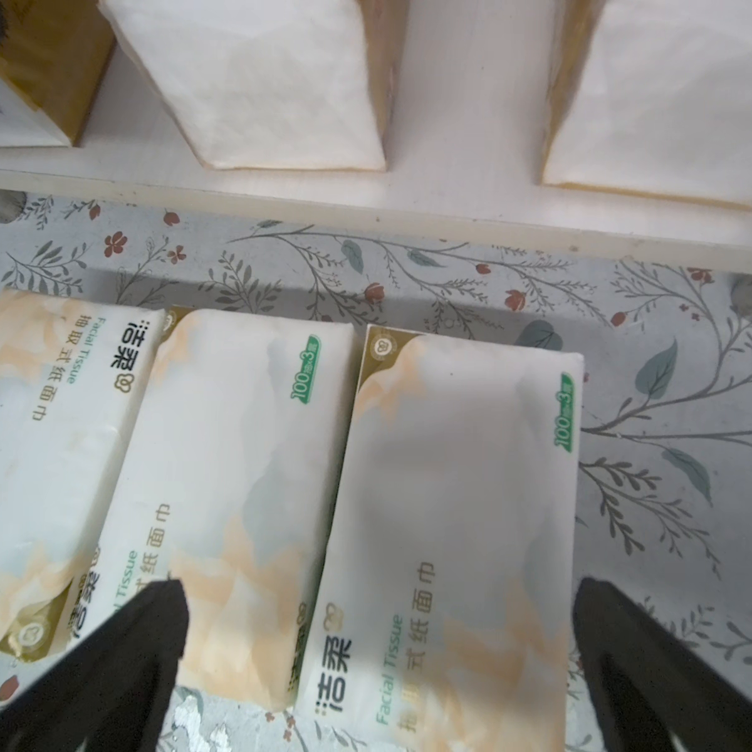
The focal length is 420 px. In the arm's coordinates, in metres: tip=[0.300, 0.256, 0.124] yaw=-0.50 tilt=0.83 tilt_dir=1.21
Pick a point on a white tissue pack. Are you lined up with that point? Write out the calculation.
White tissue pack: pixel (454, 467)
Spot straight below the gripper: (403, 585)
Error right in the image ~ 0.018 m
Error up in the image ~ 0.036 m
Image right, in the arm's axes = (cos(yaw), sin(yaw)) = (cos(-0.50), sin(-0.50)) = (0.878, -0.479)
Image up, in the arm's axes = (-sin(yaw), cos(yaw)) = (0.479, 0.878)
Move = error right * image right + error up * image up = 0.018 * (0.878, -0.479) + 0.036 * (0.479, 0.878) = (0.033, 0.023) m
New position = tip + move = (0.300, 0.256) + (0.033, 0.023) = (0.333, 0.279) m
Length of the move = sqrt(0.033**2 + 0.023**2) = 0.040 m
Lined up (within 0.02 m)? 0.040 >= 0.02, so no
